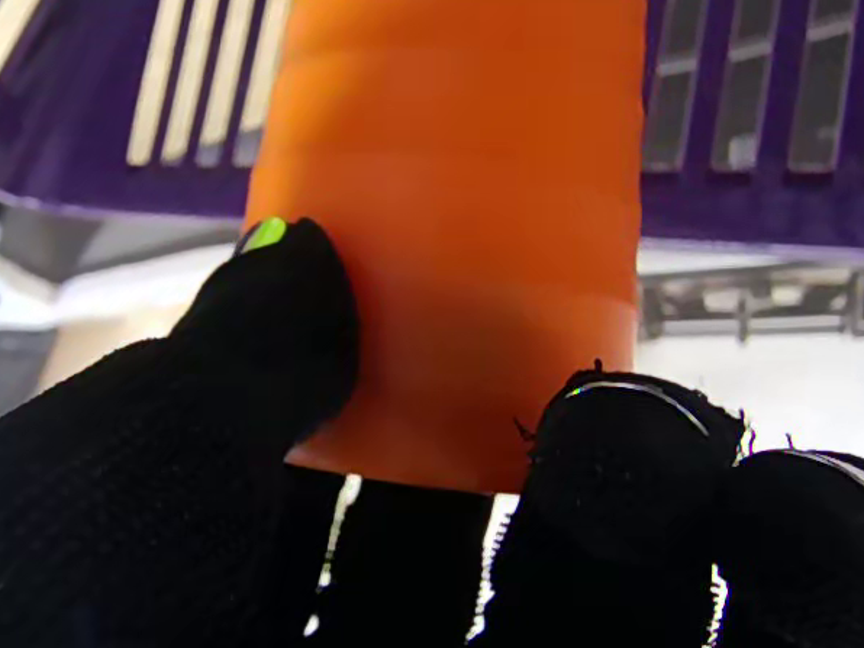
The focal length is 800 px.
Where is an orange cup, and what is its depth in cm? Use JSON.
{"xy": [461, 179], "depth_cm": 11.8}
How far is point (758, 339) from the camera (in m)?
0.431
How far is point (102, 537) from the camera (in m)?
0.067
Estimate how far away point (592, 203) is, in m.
0.124
